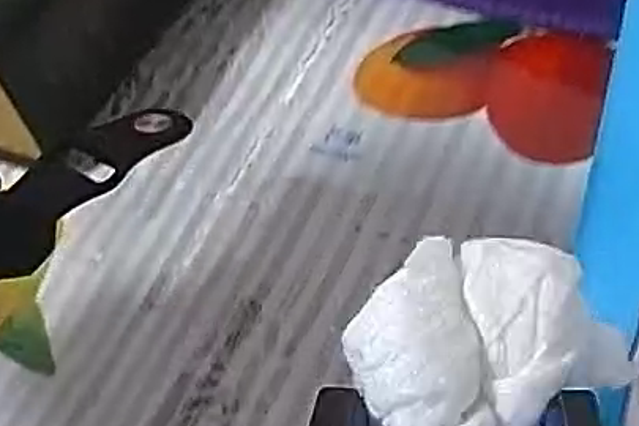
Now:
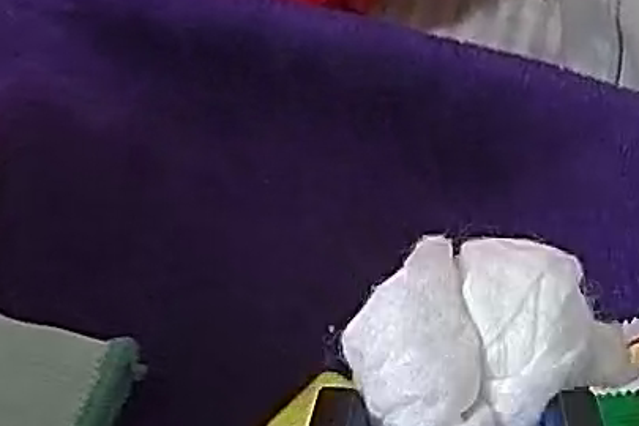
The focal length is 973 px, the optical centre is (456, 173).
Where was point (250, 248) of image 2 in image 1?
out of view
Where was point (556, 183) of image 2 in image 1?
out of view
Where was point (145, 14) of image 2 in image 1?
out of view
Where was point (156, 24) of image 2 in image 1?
out of view
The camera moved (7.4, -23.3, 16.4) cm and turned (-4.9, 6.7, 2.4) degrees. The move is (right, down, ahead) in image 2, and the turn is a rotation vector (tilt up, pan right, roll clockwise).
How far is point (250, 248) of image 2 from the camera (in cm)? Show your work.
In image 1: out of view, so can't triangulate
Depth by eye ~ 22.6 cm
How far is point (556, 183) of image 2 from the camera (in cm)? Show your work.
In image 1: out of view, so can't triangulate
Depth by eye ~ 21.5 cm
